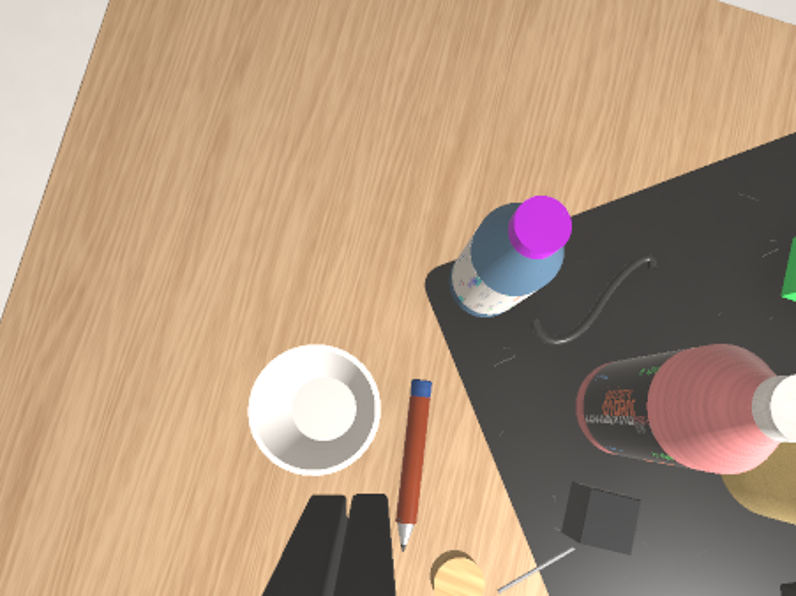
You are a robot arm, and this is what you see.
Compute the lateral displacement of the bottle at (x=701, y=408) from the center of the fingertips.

For the bottle at (x=701, y=408): 6.1 inches right.

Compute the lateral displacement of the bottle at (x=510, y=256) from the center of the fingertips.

For the bottle at (x=510, y=256): 2.5 inches right.

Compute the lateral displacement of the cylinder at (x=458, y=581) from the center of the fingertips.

For the cylinder at (x=458, y=581): 1.6 inches right.

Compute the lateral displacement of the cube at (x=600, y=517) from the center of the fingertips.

For the cube at (x=600, y=517): 5.3 inches right.

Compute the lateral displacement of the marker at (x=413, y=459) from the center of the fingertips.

For the marker at (x=413, y=459): 0.4 inches right.

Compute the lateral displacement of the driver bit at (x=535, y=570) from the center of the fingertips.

For the driver bit at (x=535, y=570): 3.8 inches right.

